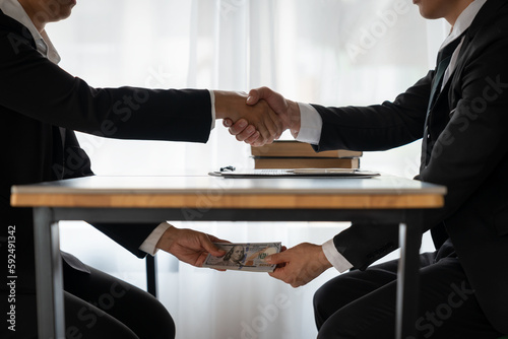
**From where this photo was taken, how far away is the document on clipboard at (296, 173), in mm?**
Along the camera's viewing axis, the document on clipboard at (296, 173) is 1563 mm out.

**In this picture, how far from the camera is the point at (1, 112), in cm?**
The point at (1, 112) has a depth from the camera of 153.8 cm.

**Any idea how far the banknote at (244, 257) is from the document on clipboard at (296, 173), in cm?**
The distance separating the banknote at (244, 257) and the document on clipboard at (296, 173) is roughly 18.0 cm.

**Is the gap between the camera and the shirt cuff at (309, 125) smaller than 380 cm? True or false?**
true

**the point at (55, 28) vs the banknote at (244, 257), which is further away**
Out of the point at (55, 28) and the banknote at (244, 257), the one further from the camera is the point at (55, 28).

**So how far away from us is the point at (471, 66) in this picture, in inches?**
The range from the camera to the point at (471, 66) is 60.0 in.

